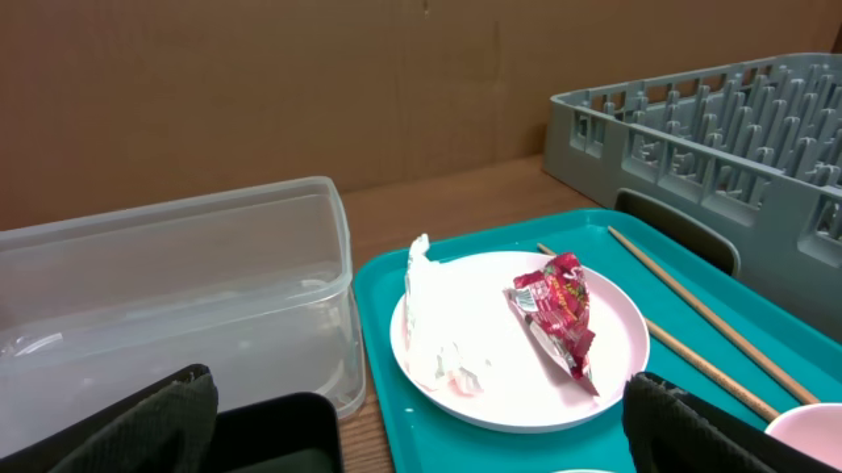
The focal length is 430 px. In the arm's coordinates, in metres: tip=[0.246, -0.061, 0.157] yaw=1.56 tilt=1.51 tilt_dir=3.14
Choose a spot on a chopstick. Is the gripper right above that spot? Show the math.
Chopstick: at (791, 385)
Where the gripper would land: below the picture
Gap right in the picture ≈ 0.227 m
Gap up in the picture ≈ 0.123 m
Picture right, in the arm's axes = (cos(yaw), sin(yaw)) = (cos(1.56), sin(1.56)) = (0.011, 1.000)
Picture up, in the arm's axes = (-sin(yaw), cos(yaw)) = (-1.000, 0.011)
Move = gap right × picture right + gap up × picture up = 0.227 × (0.011, 1.000) + 0.123 × (-1.000, 0.011) = (-0.121, 0.228) m
Target = tip + move = (0.246, -0.061) + (-0.121, 0.228) = (0.125, 0.167) m
Length of the move = √((-0.121)² + 0.228²) = 0.258 m
Lined up (within 0.02 m)? 0.258 ≥ 0.02, so no
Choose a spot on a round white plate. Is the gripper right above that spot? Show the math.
Round white plate: at (533, 401)
Where the gripper would land: below the picture
Gap right in the picture ≈ 0.062 m
Gap up in the picture ≈ 0.124 m
Picture right, in the arm's axes = (cos(yaw), sin(yaw)) = (cos(1.56), sin(1.56)) = (0.011, 1.000)
Picture up, in the arm's axes = (-sin(yaw), cos(yaw)) = (-1.000, 0.011)
Move = gap right × picture right + gap up × picture up = 0.062 × (0.011, 1.000) + 0.124 × (-1.000, 0.011) = (-0.123, 0.063) m
Target = tip + move = (0.246, -0.061) + (-0.123, 0.063) = (0.123, 0.002) m
Length of the move = √((-0.123)² + 0.063²) = 0.138 m
Lined up (within 0.02 m)? 0.138 ≥ 0.02, so no
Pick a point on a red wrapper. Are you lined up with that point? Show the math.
Red wrapper: at (547, 296)
Where the gripper would land: below the picture
Gap right in the picture ≈ 0.090 m
Gap up in the picture ≈ 0.205 m
Picture right, in the arm's axes = (cos(yaw), sin(yaw)) = (cos(1.56), sin(1.56)) = (0.011, 1.000)
Picture up, in the arm's axes = (-sin(yaw), cos(yaw)) = (-1.000, 0.011)
Move = gap right × picture right + gap up × picture up = 0.090 × (0.011, 1.000) + 0.205 × (-1.000, 0.011) = (-0.204, 0.092) m
Target = tip + move = (0.246, -0.061) + (-0.204, 0.092) = (0.042, 0.031) m
Length of the move = √((-0.204)² + 0.092²) = 0.224 m
Lined up (within 0.02 m)? 0.224 ≥ 0.02, so no
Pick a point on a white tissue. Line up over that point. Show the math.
White tissue: at (449, 359)
Where the gripper would land: below the picture
Gap right in the picture ≈ 0.008 m
Gap up in the picture ≈ 0.157 m
Picture right, in the arm's axes = (cos(yaw), sin(yaw)) = (cos(1.56), sin(1.56)) = (0.011, 1.000)
Picture up, in the arm's axes = (-sin(yaw), cos(yaw)) = (-1.000, 0.011)
Move = gap right × picture right + gap up × picture up = 0.008 × (0.011, 1.000) + 0.157 × (-1.000, 0.011) = (-0.157, 0.010) m
Target = tip + move = (0.246, -0.061) + (-0.157, 0.010) = (0.089, -0.051) m
Length of the move = √((-0.157)² + 0.010²) = 0.157 m
Lined up already (within 0.02 m)? 0.157 ≥ 0.02, so no
